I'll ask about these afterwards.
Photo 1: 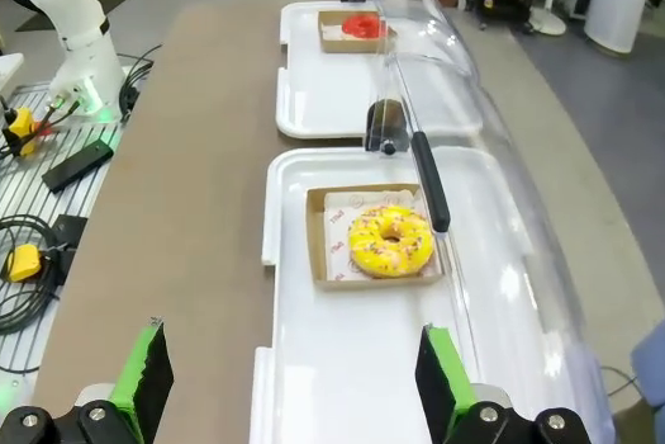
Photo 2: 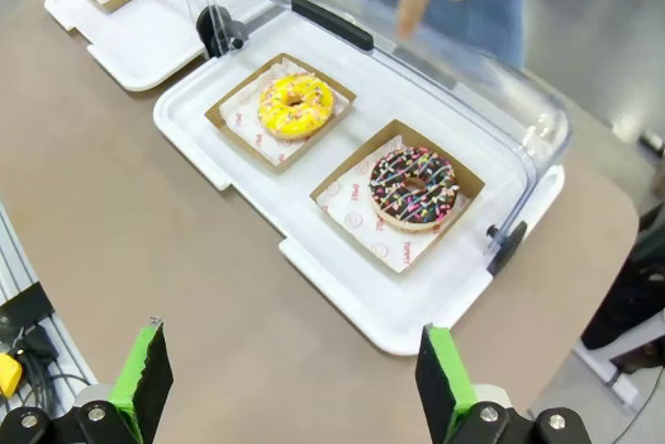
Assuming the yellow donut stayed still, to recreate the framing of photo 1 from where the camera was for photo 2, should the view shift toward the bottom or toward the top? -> Toward the top
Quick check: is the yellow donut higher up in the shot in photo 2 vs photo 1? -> Yes
